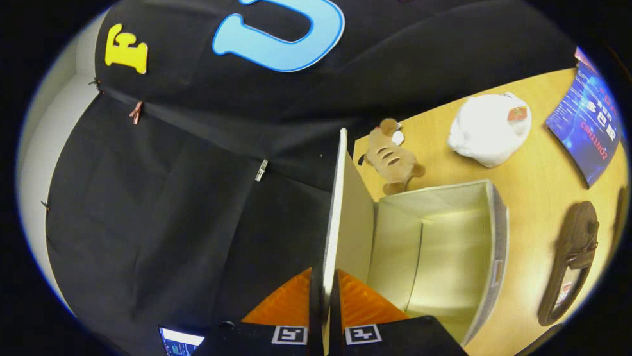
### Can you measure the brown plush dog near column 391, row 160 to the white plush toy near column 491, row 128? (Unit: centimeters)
30.1 centimeters

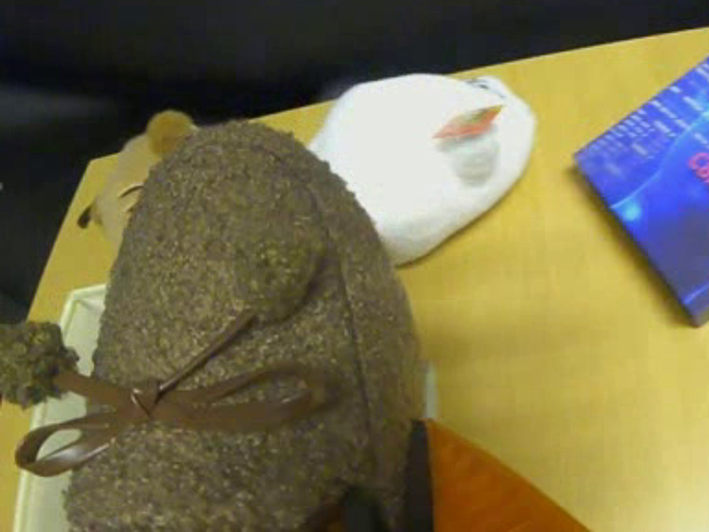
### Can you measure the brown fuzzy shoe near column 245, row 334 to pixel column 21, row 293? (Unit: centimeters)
101.4 centimeters

